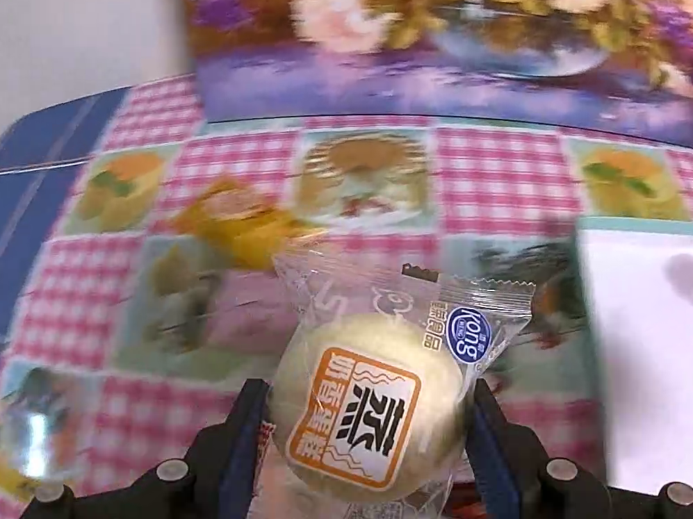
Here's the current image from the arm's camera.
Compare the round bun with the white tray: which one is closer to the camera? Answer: the round bun
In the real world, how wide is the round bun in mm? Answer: 49 millimetres
